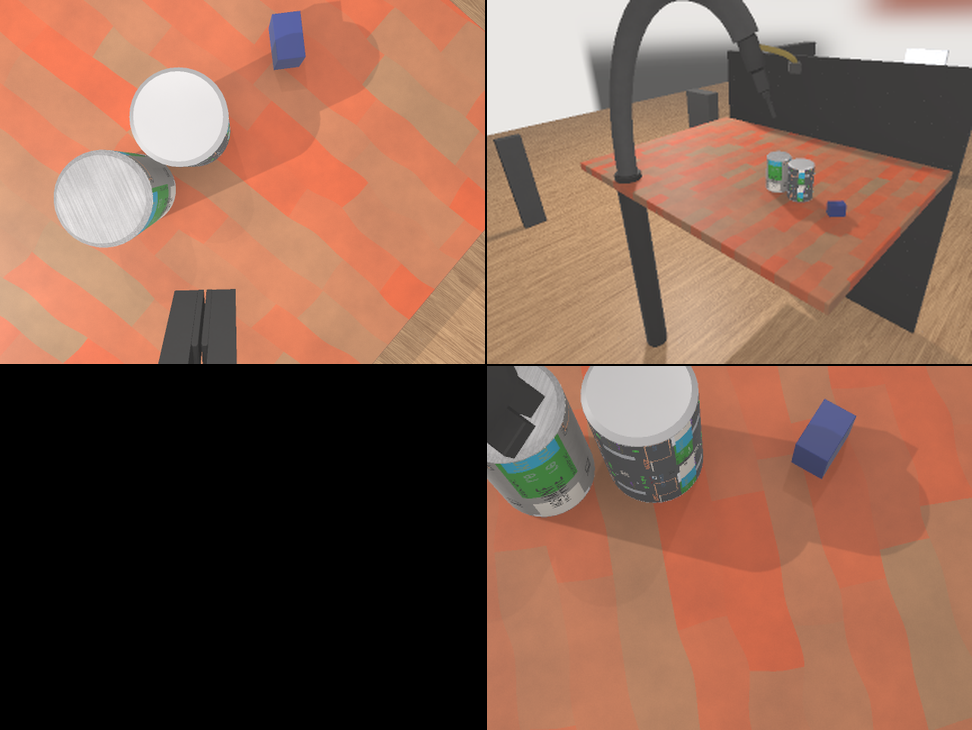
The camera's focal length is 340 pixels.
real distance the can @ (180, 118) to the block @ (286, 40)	14.5 cm.
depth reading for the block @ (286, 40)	32.3 cm.
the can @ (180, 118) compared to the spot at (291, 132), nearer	The can @ (180, 118).
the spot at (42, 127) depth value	35.4 cm.
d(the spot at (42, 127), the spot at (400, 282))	42.1 cm.
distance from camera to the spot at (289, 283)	36.9 cm.
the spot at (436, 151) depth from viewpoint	36.6 cm.
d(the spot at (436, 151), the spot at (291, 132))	15.9 cm.
